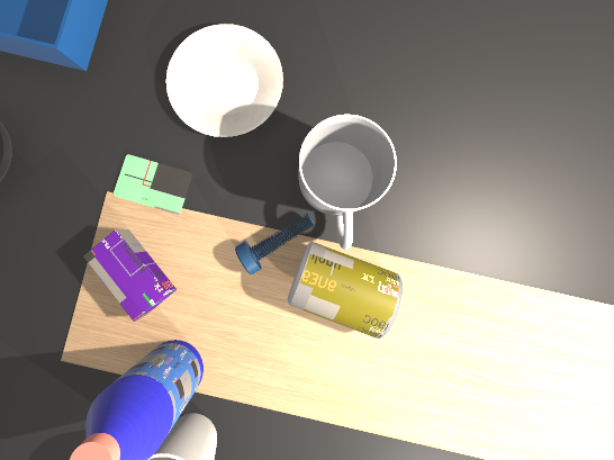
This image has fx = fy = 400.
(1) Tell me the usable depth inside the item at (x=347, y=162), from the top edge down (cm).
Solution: 10.9
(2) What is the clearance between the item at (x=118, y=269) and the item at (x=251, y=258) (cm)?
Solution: 8.7
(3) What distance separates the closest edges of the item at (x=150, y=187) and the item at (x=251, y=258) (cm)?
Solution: 8.3
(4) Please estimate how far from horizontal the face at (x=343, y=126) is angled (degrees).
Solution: 90
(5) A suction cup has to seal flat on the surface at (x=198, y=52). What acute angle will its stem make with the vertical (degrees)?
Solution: 27
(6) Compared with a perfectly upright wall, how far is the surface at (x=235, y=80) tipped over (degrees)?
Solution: 90
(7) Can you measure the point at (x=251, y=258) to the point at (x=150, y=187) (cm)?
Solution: 15.9
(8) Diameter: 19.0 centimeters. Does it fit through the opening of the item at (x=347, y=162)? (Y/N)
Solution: N
